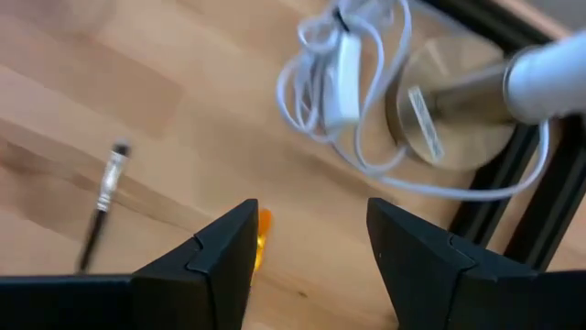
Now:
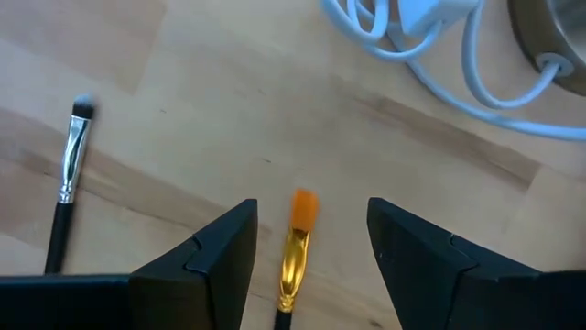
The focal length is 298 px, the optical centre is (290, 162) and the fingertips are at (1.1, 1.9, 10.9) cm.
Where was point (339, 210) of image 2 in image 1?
[285, 224]
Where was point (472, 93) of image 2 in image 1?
[358, 159]
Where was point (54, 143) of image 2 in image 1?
[95, 168]
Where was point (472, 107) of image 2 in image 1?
[361, 168]
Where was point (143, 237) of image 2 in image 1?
[156, 237]
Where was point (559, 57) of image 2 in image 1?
[405, 144]
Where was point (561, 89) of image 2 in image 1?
[411, 160]
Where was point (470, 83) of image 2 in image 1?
[356, 155]
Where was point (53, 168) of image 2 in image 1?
[92, 185]
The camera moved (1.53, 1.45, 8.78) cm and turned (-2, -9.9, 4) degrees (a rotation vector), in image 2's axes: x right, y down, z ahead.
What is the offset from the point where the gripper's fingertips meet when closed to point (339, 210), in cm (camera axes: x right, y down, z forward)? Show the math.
Same point in image 1: (285, 224)
Lens distortion: small
Without the rotation = (285, 224) rotated by (2, 9.9, -4) degrees = (341, 212)
Disparity in x = 341 - 339 = 2 px, too small to triangulate
Depth ~ 13.9 cm
Right of the camera = (x - centre x) * depth / focal length = (339 - 290) * 13.9 / 298 = 2.3 cm
Down from the camera = (y - centre y) * depth / focal length = (210 - 162) * 13.9 / 298 = 2.2 cm
From the fingertips = (right, down, depth) - fingertips = (2.3, 2.2, 13.9) - (1.1, 1.9, 10.9) = (1.2, 0.3, 3.0) cm
Would the fingertips close on that exact spot? no
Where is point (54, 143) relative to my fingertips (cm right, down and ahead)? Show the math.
Same point in image 1: (95, 168)
Lens distortion: small
Without the rotation = (95, 168) rotated by (2, 9.9, -4) degrees = (162, 168)
Disparity in x = 162 - 54 = 108 px
Pixels from centre = 162 - 290 = -128 px
Depth = (focal length * move right - pixels from centre * move ahead) / disparity = (298 * 1.53 - (-128) * 8.78) / 108 = (455.94 - (-1123.84)) / 108 = 1579.78 / 108 = 14.6 cm
Right of the camera = (x - centre x) * depth / focal length = (54 - 290) * 14.6 / 298 = -11.6 cm
Down from the camera = (y - centre y) * depth / focal length = (143 - 162) * 14.6 / 298 = -0.9 cm
From the fingertips = (right, down, depth) - fingertips = (-11.6, -0.9, 14.6) - (1.1, 1.9, 10.9) = (-12.7, -2.8, 3.7) cm
Would the fingertips close on that exact spot? no
